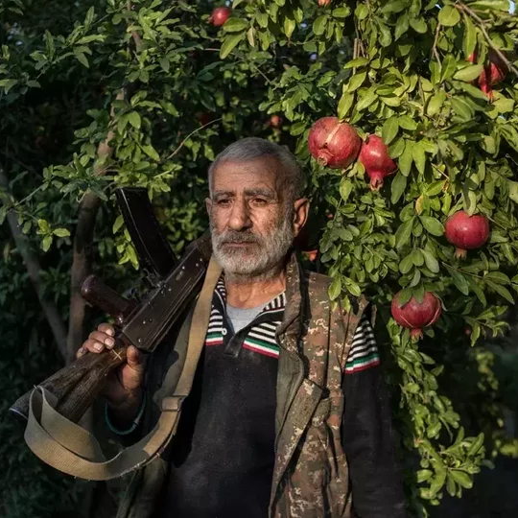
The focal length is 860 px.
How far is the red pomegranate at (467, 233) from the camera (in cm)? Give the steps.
Opposite edges: (462, 210), (462, 257)
True size: about 12.0 cm
Size in the image = 257 - 210 = 47 px
Distance = focal length * true size / size in the image = 860 * 12.0 / 47 = 219.6 cm
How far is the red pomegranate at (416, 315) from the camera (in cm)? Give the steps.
Opposite edges: (390, 310), (441, 310)
True size: about 14.1 cm
Size in the image = 441 - 390 = 51 px
Distance = focal length * true size / size in the image = 860 * 14.1 / 51 = 237.8 cm
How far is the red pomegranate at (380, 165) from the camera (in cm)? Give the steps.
Opposite edges: (367, 136), (388, 175)
True size: about 11.6 cm
Size in the image = sqrt((388 - 367)^2 + (175 - 136)^2) = 44 px
Distance = focal length * true size / size in the image = 860 * 11.6 / 44 = 226.7 cm
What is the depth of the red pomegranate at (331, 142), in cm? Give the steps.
Opposite edges: (307, 142), (361, 142)
True size: about 14.2 cm
Size in the image = 361 - 307 = 54 px
Distance = focal length * true size / size in the image = 860 * 14.2 / 54 = 226.1 cm
